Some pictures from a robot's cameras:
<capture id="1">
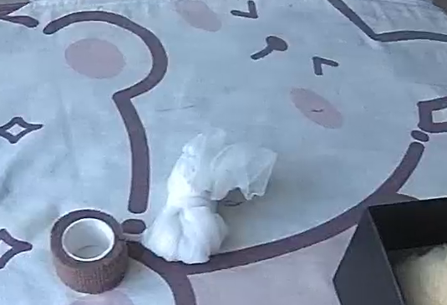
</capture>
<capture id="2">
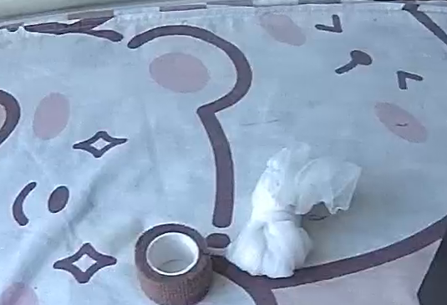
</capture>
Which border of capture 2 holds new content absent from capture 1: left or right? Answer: Left
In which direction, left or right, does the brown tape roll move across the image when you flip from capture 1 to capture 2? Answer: Right
